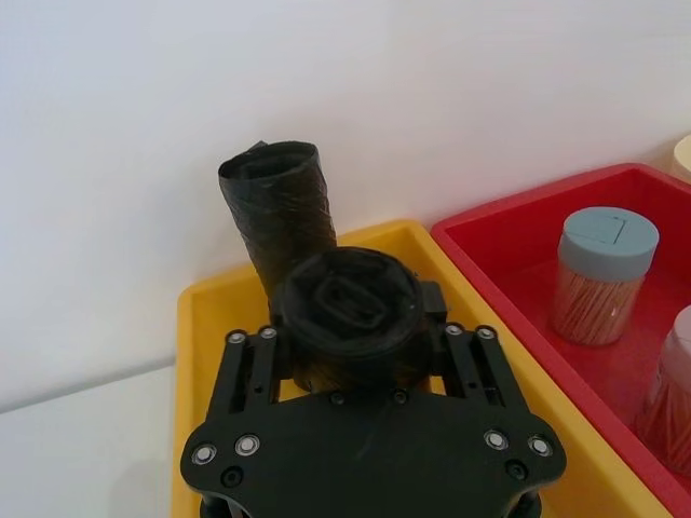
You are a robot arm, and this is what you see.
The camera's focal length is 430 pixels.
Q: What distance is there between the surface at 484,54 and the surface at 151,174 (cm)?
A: 22.3 cm
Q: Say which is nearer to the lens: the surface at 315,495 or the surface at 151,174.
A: the surface at 315,495
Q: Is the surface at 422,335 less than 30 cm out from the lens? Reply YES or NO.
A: YES
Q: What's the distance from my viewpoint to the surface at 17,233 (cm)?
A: 26.6 cm
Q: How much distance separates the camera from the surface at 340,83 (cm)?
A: 25.6 cm
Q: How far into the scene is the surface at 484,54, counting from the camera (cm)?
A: 26.8 cm
